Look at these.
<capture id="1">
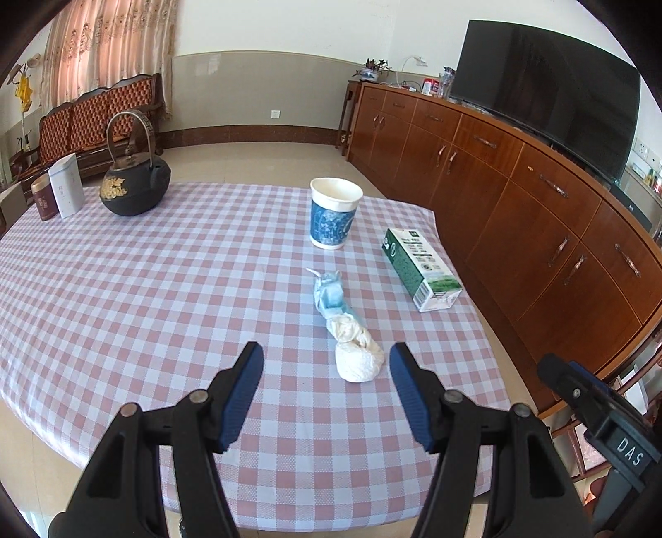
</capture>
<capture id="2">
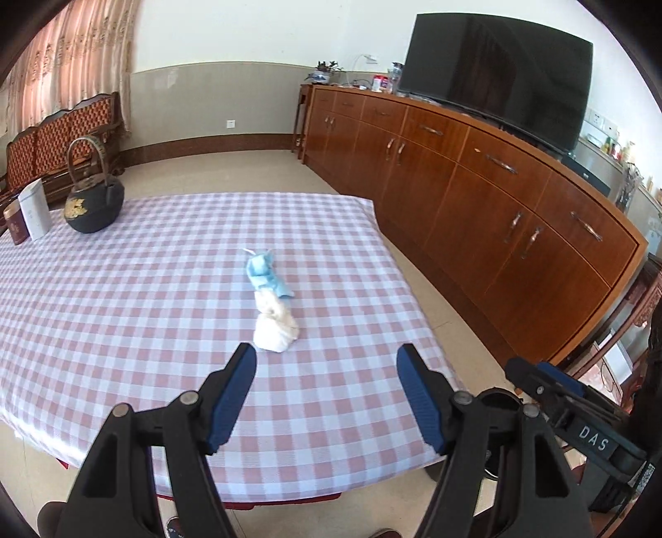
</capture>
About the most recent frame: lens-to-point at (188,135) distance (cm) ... 190.1
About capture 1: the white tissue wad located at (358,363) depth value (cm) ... 20.8
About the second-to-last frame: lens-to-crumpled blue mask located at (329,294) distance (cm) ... 23.5
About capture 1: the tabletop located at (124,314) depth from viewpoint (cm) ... 22.0
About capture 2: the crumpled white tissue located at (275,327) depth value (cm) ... 23.3
